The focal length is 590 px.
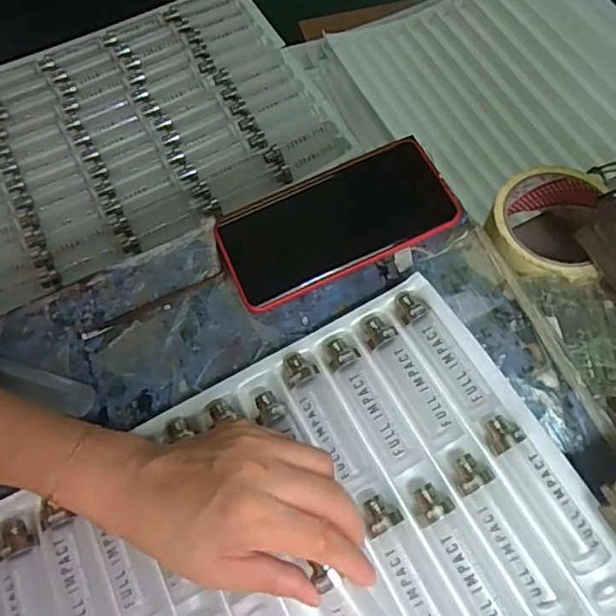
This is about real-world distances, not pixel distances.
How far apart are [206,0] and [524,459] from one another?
0.699 meters

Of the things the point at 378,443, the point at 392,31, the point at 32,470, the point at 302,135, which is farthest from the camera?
the point at 392,31

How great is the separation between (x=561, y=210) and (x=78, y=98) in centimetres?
56.0

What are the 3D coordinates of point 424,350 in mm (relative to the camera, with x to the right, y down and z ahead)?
(71, 25, 362)

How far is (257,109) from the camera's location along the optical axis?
2.191 feet

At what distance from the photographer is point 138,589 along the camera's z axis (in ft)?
1.082

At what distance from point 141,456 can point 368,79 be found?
2.350 ft

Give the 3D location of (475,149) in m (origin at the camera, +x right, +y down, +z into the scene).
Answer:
(0.286, -0.270, 0.983)

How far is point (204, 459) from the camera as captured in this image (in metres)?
0.303

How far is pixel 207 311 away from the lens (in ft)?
1.328

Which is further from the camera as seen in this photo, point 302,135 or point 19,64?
point 19,64

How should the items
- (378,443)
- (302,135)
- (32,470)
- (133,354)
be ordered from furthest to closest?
1. (302,135)
2. (133,354)
3. (378,443)
4. (32,470)

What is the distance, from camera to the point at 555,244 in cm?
47.8

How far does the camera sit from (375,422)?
0.347 m

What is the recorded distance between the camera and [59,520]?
345 millimetres

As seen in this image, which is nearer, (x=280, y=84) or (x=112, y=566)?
(x=112, y=566)

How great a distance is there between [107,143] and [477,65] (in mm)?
591

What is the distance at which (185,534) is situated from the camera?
289mm

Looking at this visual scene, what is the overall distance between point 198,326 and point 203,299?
20 mm

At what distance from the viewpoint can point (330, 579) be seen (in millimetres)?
305

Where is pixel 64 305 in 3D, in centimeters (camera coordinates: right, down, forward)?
(-17.3, -0.3, 41.6)

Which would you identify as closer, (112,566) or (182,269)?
(112,566)

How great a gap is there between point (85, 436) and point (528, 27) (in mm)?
880
